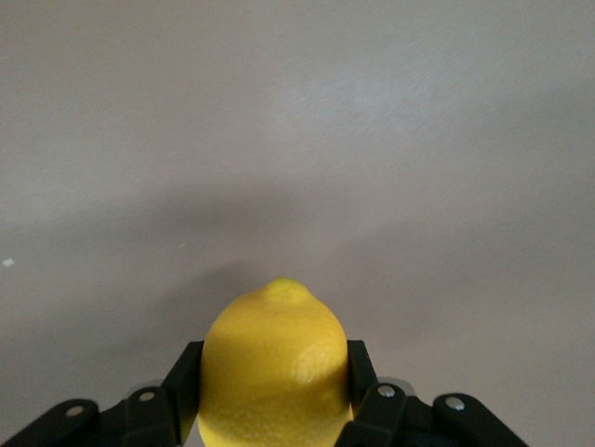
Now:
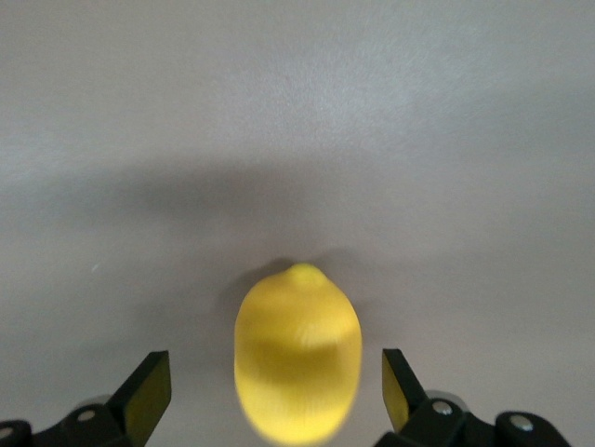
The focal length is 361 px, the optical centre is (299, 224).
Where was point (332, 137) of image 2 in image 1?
[373, 123]
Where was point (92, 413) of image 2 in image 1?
on the gripper
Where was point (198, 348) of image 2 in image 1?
hidden
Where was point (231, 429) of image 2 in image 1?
hidden
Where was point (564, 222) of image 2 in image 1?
[578, 180]
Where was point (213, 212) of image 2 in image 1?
[277, 195]
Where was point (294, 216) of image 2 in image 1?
[345, 193]
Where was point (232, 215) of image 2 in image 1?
[293, 196]
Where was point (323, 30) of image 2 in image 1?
[360, 36]
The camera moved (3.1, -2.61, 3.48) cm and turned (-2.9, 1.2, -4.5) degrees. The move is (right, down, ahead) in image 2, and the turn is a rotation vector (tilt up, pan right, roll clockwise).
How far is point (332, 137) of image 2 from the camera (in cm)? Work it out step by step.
Match in image 1: (373, 123)
Lens distortion: small
Corrected for the turn = (373, 123) rotated by (2.9, -1.2, 4.5) degrees = (375, 109)
Disparity in x = 375 − 332 = 43 px
Pixels from centre = 375 − 299 = 76 px
Depth = (focal length × move right − pixels from centre × move ahead) ÷ disparity = (361 × 3.1 − 76 × 3.48) ÷ 43 = (1119.1 − 264.48) ÷ 43 = 854.62 ÷ 43 = 19.9 cm
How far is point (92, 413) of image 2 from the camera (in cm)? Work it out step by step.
Match in image 1: it moves with the camera, so can't triangulate
Estimated depth ≈ 10.3 cm
